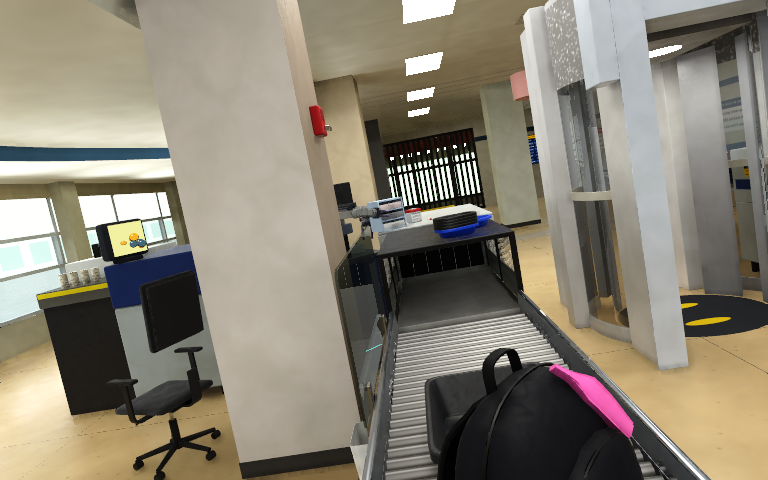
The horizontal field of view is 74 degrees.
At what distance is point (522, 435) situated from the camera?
663 millimetres

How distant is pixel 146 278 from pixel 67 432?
4.765ft

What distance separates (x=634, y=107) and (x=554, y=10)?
124.9 centimetres

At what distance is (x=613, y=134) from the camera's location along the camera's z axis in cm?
352.9

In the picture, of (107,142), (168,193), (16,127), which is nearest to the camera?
(16,127)

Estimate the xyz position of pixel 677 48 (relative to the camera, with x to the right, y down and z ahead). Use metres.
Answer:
(2.339, -1.526, 4.068)

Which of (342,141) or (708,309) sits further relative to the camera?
(342,141)

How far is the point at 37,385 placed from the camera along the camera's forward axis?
6.001 metres

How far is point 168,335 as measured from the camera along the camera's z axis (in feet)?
10.402

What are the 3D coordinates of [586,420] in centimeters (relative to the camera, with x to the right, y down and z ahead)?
(28.7, 25.6, 72.3)

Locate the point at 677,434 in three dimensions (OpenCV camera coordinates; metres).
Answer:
(1.531, 1.015, 2.662)

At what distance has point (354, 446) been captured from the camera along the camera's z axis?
100.73 inches

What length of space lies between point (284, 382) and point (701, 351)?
2881mm

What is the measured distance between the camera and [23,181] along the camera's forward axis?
334.87 inches

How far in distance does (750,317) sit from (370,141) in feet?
36.919

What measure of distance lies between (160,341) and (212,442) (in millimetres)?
958

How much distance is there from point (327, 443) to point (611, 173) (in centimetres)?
268.0

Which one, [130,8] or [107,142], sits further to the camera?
[107,142]

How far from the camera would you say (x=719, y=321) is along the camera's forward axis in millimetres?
4068

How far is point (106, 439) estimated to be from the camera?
13.154 ft

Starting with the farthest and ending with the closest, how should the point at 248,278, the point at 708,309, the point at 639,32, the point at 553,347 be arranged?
the point at 708,309
the point at 639,32
the point at 248,278
the point at 553,347

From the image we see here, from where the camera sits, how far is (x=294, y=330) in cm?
291.1

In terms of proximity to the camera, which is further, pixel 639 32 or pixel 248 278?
pixel 639 32
